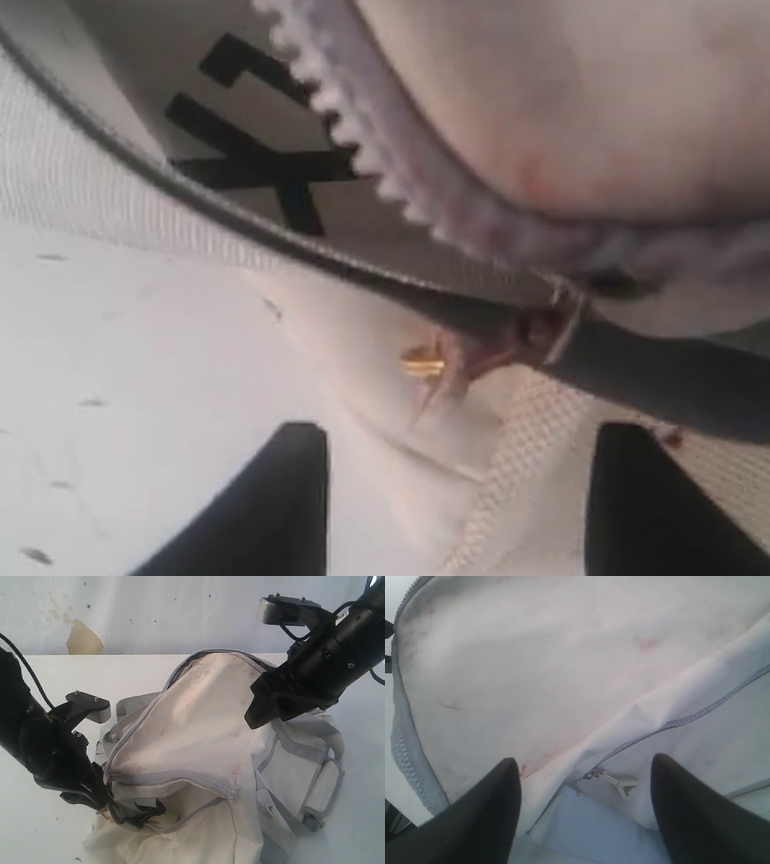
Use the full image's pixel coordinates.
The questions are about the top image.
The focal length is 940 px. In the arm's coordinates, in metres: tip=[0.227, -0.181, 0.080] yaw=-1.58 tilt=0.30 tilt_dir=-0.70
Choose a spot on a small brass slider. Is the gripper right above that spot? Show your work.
Small brass slider: at (431, 363)
Spot straight below the gripper: (409, 375)
Offset right in the image ≈ 0.003 m
Offset up in the image ≈ 0.002 m
Image right, in the arm's axes = (cos(yaw), sin(yaw)) = (cos(-1.58), sin(-1.58)) = (-0.009, -1.000)
Image up, in the arm's axes = (-sin(yaw), cos(yaw)) = (1.000, -0.009)
Move = offset right × image right + offset up × image up = 0.003 × (-0.009, -1.000) + 0.002 × (1.000, -0.009) = (0.002, -0.003) m
New position = tip + move = (0.227, -0.181) + (0.002, -0.003) = (0.229, -0.184) m
Distance to move = √(0.002² + (-0.003)²) = 0.004 m
Lined up (within 0.02 m)? 0.004 < 0.02, so yes
